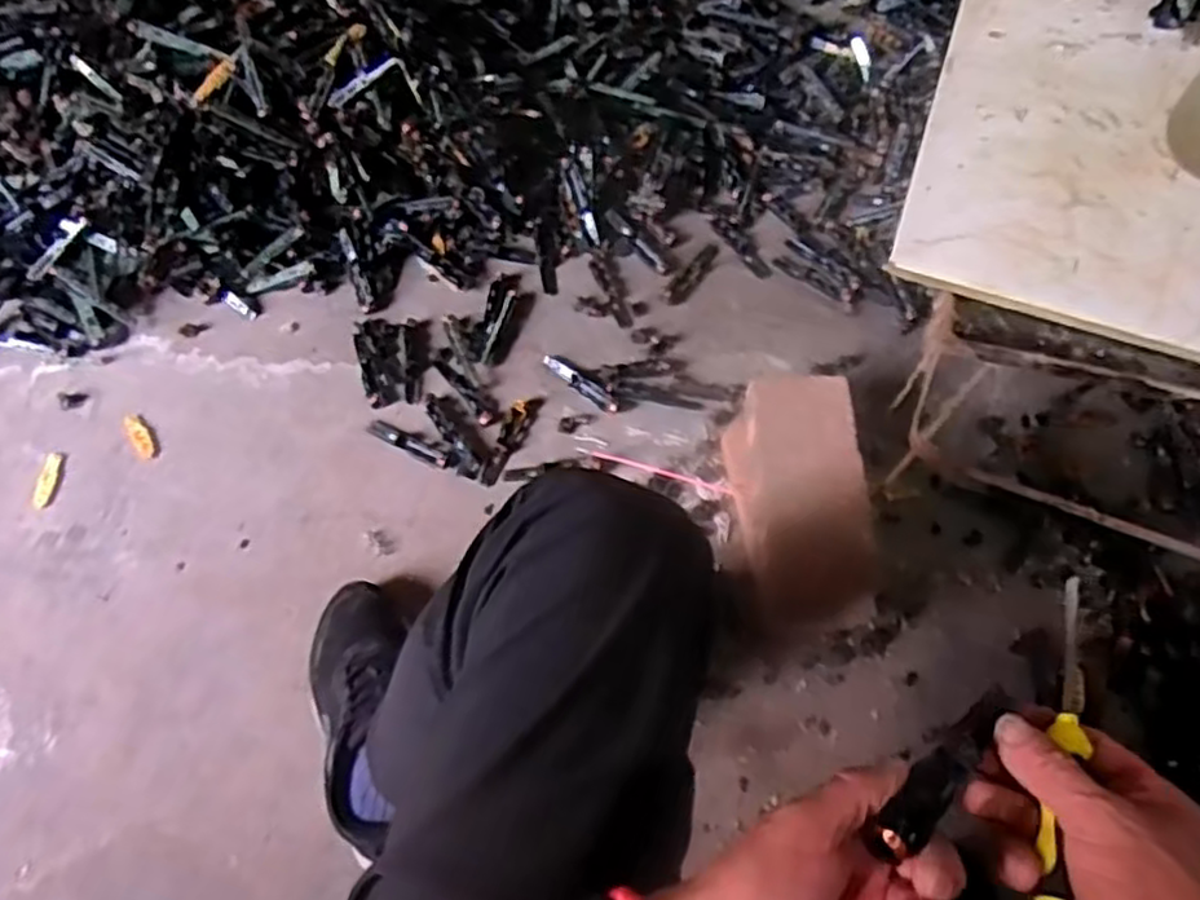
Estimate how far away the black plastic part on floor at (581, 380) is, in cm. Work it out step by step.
Opposite edges: (546, 355), (619, 409)
Real span ≈ 10.2 cm
Apparent span = √((619 − 546)² + (409 − 355)²) = 91 px
Focal length ≈ 840 px
Depth = focal length × real span / apparent span = 840 × 10.2 / 91 = 94.2 cm
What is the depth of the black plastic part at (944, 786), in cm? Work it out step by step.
Opposite edges: (1007, 696), (876, 857)
Real span ≈ 8.9 cm
Apparent span = √((1007 − 876)² + (857 − 696)²) = 208 px
Depth = focal length × real span / apparent span = 840 × 8.9 / 208 = 35.9 cm
